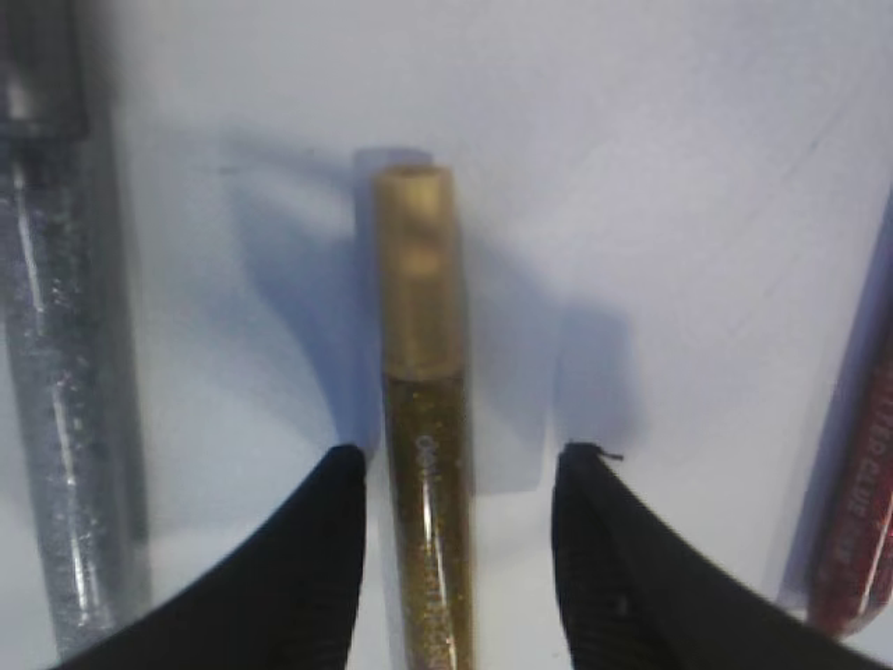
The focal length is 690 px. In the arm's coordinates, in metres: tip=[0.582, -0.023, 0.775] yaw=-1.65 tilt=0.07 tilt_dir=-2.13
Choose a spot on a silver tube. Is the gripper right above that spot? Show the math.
Silver tube: at (64, 392)
Spot straight below the gripper: (459, 493)
Error right in the image ≈ -0.061 m
Error up in the image ≈ 0.023 m
Image right, in the arm's axes = (cos(yaw), sin(yaw)) = (cos(-1.65), sin(-1.65)) = (-0.079, -0.997)
Image up, in the arm's axes = (-sin(yaw), cos(yaw)) = (0.997, -0.079)
Move = error right * image right + error up * image up = -0.061 * (-0.079, -0.997) + 0.023 * (0.997, -0.079) = (0.028, 0.059) m
Target = tip + move = (0.582, -0.023) + (0.028, 0.059) = (0.610, 0.036) m
Length of the move = sqrt(0.028^2 + 0.059^2) = 0.065 m
Lined up (within 0.02 m)? 0.065 >= 0.02, so no
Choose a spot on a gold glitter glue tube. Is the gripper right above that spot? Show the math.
Gold glitter glue tube: at (422, 419)
Spot straight below the gripper: (459, 493)
Error right in the image ≈ -0.006 m
Error up in the image ≈ 0.018 m
Image right, in the arm's axes = (cos(yaw), sin(yaw)) = (cos(-1.65), sin(-1.65)) = (-0.079, -0.997)
Image up, in the arm's axes = (-sin(yaw), cos(yaw)) = (0.997, -0.079)
Move = error right * image right + error up * image up = -0.006 * (-0.079, -0.997) + 0.018 * (0.997, -0.079) = (0.018, 0.005) m
Target = tip + move = (0.582, -0.023) + (0.018, 0.005) = (0.600, -0.018) m
Length of the move = sqrt(0.018^2 + 0.005^2) = 0.019 m
Lined up (within 0.02 m)? 0.019 < 0.02, so yes
